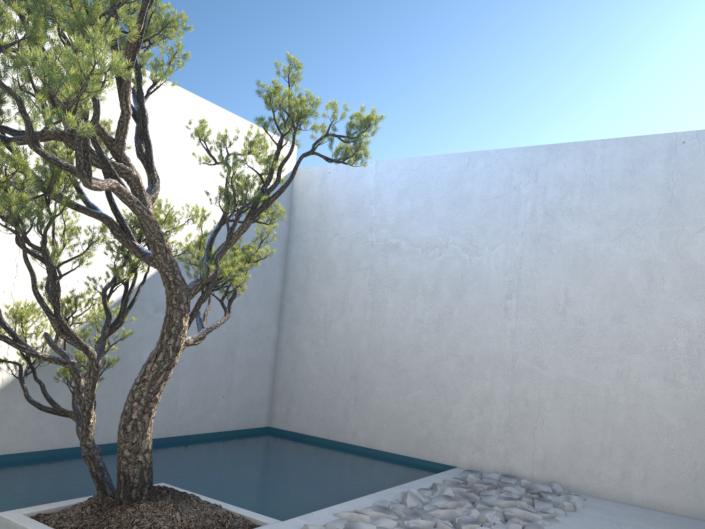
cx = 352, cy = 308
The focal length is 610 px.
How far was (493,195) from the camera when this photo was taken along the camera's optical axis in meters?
5.25

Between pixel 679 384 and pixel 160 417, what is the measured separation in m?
4.09

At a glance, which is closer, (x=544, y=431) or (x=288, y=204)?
(x=544, y=431)

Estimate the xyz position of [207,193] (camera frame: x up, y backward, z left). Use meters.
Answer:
(0.61, -3.24, 0.77)

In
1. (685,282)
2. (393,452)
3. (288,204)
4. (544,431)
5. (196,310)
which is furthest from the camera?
(288,204)

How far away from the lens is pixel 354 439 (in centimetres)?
579

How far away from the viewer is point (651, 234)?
14.9 feet

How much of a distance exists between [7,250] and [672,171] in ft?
15.5

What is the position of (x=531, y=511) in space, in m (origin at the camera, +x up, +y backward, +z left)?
(-1.32, -3.96, -1.16)

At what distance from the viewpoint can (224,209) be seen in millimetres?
3359

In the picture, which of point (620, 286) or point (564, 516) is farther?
point (620, 286)

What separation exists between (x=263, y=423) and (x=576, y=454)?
3112mm

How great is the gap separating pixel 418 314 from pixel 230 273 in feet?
8.49

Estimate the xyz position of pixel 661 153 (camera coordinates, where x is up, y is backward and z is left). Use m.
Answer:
(1.15, -4.55, -2.31)

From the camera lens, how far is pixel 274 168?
3351 millimetres

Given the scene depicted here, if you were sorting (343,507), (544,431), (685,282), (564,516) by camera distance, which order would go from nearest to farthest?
(343,507)
(564,516)
(685,282)
(544,431)

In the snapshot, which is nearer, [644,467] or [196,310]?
[196,310]

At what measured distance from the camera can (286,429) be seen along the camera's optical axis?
6.26 meters

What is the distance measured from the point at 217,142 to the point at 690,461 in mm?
3849

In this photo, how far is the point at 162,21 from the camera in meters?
3.52

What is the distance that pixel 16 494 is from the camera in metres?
3.46

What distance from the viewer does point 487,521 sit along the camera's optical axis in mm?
3618

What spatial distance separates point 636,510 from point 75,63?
4293mm
